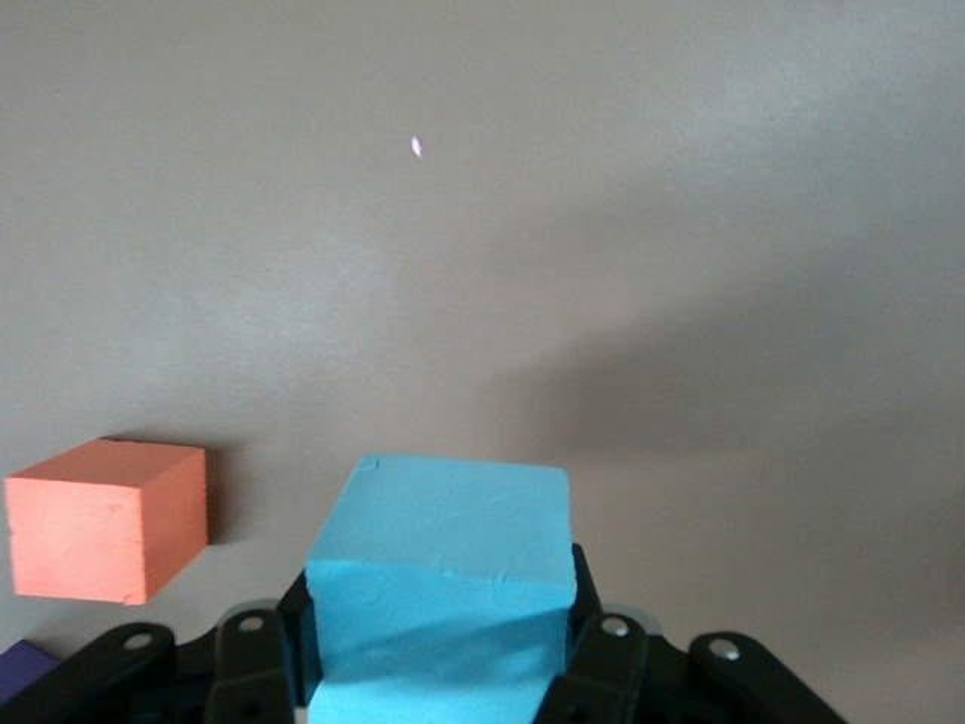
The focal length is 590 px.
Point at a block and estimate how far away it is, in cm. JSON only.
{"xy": [109, 516], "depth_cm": 26.7}
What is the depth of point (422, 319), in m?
0.305
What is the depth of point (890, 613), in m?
0.328
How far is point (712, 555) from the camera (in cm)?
32.5
